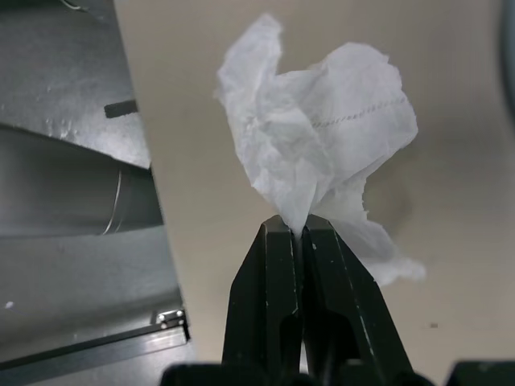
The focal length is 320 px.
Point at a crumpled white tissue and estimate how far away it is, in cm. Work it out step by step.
Position in the image: (319, 133)
Opposite edges: (249, 180), (415, 120)
Size in pixels = √((415 − 249)² + (180 − 120)²) = 177 px
Physical size ≈ 5.8 cm
Distance from the camera = focal length × physical size / size in pixels = 320 × 5.8 / 177 = 10.5 cm
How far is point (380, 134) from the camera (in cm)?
10.3
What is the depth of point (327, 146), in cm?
10.0
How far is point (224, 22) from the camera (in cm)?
11.6
